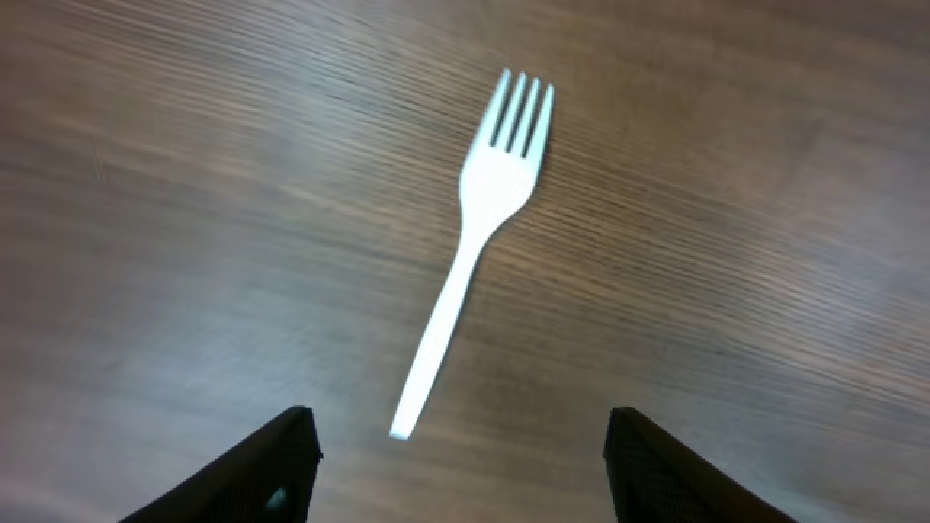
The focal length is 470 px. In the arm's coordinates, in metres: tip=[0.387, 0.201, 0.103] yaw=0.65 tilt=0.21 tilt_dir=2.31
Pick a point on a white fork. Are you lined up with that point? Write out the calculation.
White fork: pixel (504, 154)
Going straight down, the gripper lands at: (468, 281)
Error right in the picture ≈ 0.013 m
Error up in the picture ≈ 0.052 m
Picture right, in the arm's axes = (cos(yaw), sin(yaw)) = (cos(0.65), sin(0.65)) = (0.796, 0.605)
Picture up, in the arm's axes = (-sin(yaw), cos(yaw)) = (-0.605, 0.796)
Move = error right * picture right + error up * picture up = 0.013 * (0.796, 0.605) + 0.052 * (-0.605, 0.796) = (-0.021, 0.049) m
Target = tip + move = (0.387, 0.201) + (-0.021, 0.049) = (0.366, 0.250) m
Length of the move = sqrt((-0.021)^2 + 0.049^2) = 0.053 m
Lined up (within 0.02 m)? 0.053 >= 0.02, so no
